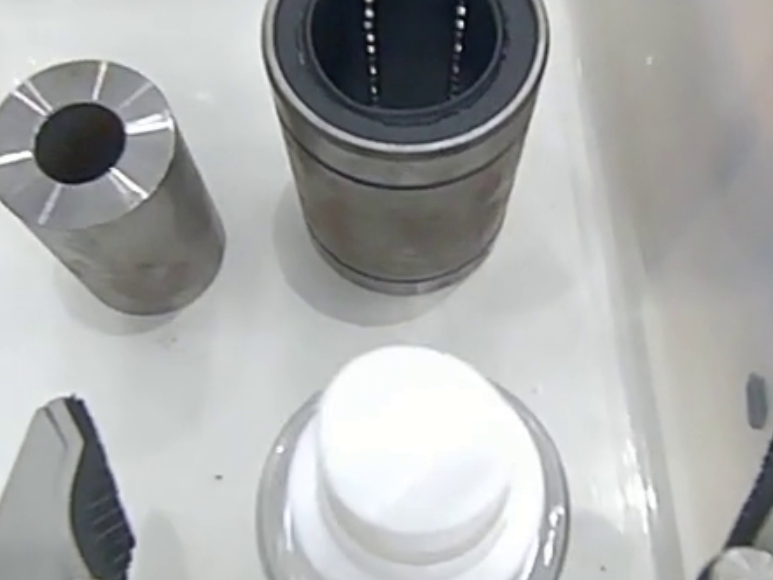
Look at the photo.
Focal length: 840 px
What width must the gripper clear to close on the cylinder at x=88, y=158 in centimetres? A rough figure will do. Leave out the unit.
4
Length of the cylinder at x=88, y=158 (longest side) in centimetres? A rough figure will do. Leave out the unit.
6
Give me the range from the camera to the cylinder at x=88, y=158. Report lengths in centimetres. A rough figure will do. Leave out the unit.
17
